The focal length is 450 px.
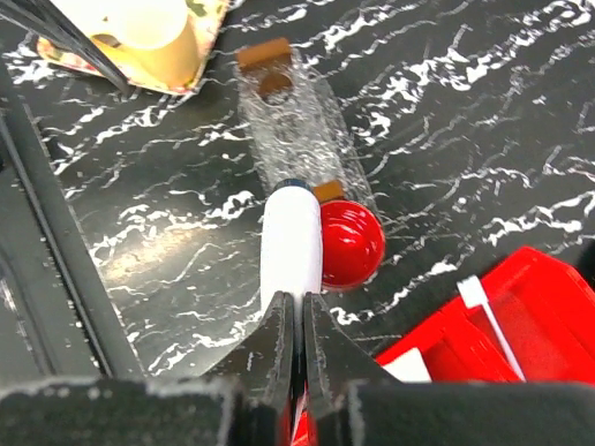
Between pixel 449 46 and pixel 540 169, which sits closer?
pixel 540 169

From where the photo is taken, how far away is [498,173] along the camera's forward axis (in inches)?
21.18

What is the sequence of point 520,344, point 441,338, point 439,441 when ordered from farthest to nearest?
point 520,344 → point 441,338 → point 439,441

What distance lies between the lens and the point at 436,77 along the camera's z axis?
0.57m

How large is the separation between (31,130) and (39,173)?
0.193 feet

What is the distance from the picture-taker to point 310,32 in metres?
0.59

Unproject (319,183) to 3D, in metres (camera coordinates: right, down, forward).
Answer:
(0.023, -0.040, 0.470)

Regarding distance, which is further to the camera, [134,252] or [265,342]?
[134,252]

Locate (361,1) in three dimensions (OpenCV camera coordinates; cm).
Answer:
(8.3, -28.7, 59.7)

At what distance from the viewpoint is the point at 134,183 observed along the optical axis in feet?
1.82

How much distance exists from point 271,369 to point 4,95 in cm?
65.7

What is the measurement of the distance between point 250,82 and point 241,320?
0.27m

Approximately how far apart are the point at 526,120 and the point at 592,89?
0.09 metres

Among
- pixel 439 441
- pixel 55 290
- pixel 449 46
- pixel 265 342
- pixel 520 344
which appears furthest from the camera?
pixel 449 46

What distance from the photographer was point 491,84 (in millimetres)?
563

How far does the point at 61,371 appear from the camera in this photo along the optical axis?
50.8 cm

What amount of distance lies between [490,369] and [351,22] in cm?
44.8

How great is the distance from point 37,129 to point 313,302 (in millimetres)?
574

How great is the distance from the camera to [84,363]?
1.672 ft

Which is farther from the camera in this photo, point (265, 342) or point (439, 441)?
point (265, 342)

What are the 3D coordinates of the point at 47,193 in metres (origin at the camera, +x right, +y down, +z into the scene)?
(-0.307, -0.037, 0.560)

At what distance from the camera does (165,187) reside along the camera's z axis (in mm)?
554

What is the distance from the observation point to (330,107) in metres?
0.56
